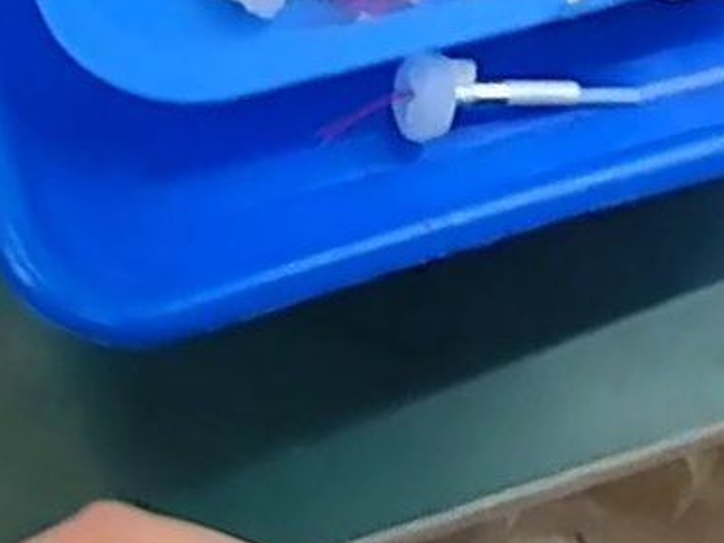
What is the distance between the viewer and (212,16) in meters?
0.33

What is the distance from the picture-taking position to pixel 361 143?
1.083ft

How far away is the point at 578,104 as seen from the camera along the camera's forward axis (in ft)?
1.15

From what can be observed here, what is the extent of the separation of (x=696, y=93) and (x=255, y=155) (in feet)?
0.40

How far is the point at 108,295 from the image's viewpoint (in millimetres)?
300

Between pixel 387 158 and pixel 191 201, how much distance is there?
0.05 m

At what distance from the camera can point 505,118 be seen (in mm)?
343

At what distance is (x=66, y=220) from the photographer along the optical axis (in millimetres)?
297

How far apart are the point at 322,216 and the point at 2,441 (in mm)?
111

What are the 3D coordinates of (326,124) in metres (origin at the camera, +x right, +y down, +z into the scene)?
(-0.009, -0.037, 0.327)

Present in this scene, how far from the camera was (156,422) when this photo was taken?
0.37 metres

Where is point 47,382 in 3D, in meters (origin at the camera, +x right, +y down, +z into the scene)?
(-0.087, 0.031, 0.360)

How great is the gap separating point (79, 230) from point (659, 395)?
189 mm

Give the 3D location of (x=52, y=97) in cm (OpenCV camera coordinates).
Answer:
(-7.1, -4.0, 29.6)

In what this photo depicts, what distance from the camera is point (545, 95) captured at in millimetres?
344

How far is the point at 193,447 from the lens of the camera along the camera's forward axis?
37.1 cm

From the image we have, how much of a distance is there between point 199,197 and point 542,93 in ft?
0.31
